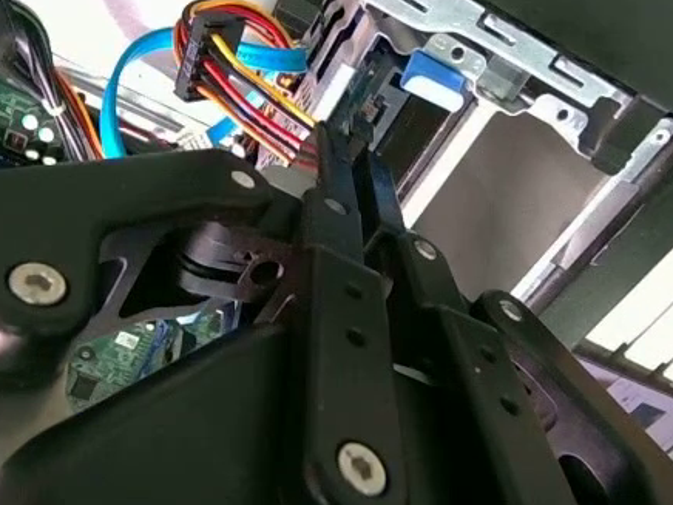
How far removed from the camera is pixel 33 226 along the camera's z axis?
76 mm

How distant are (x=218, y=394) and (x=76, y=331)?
1.8cm

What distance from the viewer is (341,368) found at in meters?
0.078

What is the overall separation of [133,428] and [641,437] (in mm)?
79

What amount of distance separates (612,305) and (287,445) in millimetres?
148

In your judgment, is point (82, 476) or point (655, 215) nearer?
point (82, 476)

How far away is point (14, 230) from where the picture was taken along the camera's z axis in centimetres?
7.4

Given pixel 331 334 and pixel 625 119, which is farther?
pixel 625 119

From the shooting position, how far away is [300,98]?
21.2cm

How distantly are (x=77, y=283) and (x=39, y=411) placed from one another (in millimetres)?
15

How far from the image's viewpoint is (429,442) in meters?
0.085

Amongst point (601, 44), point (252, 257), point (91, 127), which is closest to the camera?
point (252, 257)

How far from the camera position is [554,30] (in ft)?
0.463

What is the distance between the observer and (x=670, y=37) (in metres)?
0.144

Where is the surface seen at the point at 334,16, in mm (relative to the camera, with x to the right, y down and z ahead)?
(-1, -86, 217)

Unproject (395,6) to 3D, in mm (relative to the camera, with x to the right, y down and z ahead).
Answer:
(14, -57, 139)

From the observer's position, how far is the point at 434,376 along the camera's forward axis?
0.097m

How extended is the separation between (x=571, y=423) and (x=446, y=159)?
0.307 feet

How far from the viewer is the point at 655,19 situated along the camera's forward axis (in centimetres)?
14.1

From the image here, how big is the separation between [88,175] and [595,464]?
9.0 centimetres

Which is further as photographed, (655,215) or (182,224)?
(655,215)

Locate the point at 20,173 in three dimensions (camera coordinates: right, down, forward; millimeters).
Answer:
(-44, -11, 82)

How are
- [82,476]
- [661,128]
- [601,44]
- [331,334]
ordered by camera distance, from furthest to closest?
[661,128]
[601,44]
[331,334]
[82,476]
